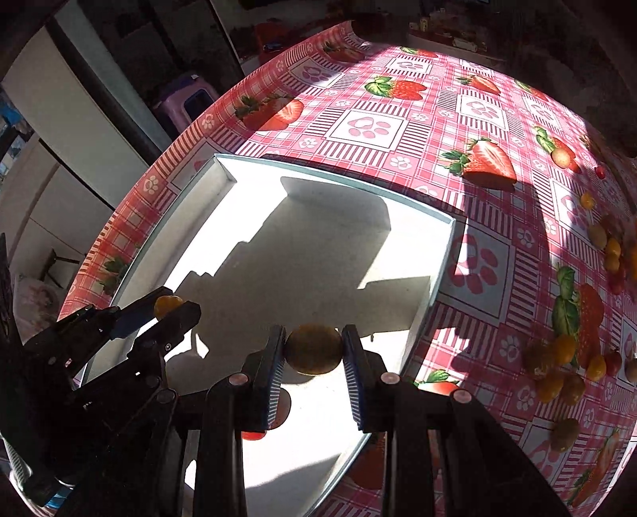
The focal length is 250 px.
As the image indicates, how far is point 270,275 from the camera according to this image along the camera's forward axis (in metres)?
0.171

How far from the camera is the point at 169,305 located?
145 millimetres

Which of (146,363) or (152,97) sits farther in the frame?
(152,97)

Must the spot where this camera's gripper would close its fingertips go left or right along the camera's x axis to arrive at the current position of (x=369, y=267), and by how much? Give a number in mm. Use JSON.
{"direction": "right", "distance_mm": 36}

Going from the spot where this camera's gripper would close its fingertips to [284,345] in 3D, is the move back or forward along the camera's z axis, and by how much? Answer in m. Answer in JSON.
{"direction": "back", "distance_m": 0.019}

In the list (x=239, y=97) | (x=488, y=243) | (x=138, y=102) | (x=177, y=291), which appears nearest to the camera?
(x=488, y=243)

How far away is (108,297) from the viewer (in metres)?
0.181

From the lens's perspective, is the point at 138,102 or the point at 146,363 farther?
the point at 138,102

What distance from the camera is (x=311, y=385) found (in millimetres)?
136

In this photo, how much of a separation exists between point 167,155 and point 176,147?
1.5 centimetres

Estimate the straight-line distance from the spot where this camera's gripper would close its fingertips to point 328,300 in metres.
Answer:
0.033

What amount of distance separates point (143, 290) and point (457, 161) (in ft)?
1.031

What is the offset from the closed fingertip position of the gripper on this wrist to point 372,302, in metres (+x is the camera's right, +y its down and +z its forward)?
(0.036, -0.017, 0.019)

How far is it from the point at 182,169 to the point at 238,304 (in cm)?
16.2

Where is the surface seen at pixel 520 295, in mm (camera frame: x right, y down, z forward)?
(150, 17, 128)

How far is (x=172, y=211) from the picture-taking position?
0.184 metres

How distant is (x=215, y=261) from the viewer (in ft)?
0.609

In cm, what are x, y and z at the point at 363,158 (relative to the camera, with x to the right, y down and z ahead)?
(4.7, -10.4, 20.4)

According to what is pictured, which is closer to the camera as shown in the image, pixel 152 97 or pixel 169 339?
pixel 169 339

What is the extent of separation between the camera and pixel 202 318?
0.168 meters

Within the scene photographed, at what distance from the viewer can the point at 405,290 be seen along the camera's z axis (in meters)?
0.147

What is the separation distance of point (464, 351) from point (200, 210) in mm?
244

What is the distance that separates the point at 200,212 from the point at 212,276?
0.073 metres

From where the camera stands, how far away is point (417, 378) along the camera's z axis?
0.417ft

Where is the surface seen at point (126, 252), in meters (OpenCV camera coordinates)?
(-0.183, -0.019, 0.190)

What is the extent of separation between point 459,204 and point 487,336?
0.105 m

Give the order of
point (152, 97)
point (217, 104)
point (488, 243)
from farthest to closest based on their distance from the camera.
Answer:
point (152, 97) > point (217, 104) > point (488, 243)
